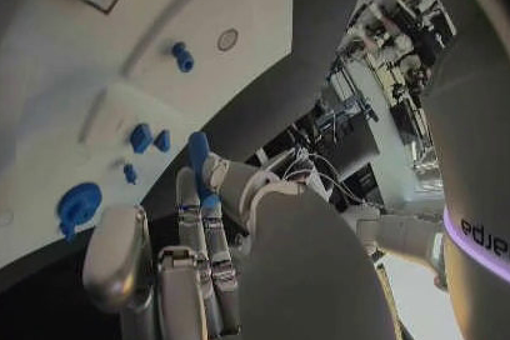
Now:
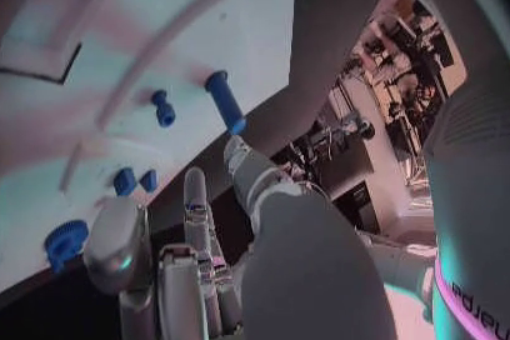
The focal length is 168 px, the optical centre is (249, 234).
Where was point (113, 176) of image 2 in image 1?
[130, 131]
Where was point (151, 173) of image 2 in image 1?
[166, 133]
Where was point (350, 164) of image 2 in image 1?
[356, 146]
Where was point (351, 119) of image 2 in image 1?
[355, 100]
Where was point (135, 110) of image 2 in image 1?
[157, 60]
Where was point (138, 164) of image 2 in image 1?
[154, 121]
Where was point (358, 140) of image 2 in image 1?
[362, 122]
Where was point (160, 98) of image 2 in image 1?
[180, 49]
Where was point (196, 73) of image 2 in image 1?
[212, 29]
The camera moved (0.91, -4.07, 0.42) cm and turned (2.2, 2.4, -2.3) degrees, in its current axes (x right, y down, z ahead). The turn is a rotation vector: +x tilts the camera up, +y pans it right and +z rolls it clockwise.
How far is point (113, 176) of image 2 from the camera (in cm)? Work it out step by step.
In image 1: (130, 131)
Lens distortion: too large to triangulate
Estimated depth: about 13.3 cm
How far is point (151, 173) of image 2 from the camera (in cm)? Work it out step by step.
In image 1: (166, 133)
Lens distortion: too large to triangulate
Estimated depth: about 17.5 cm
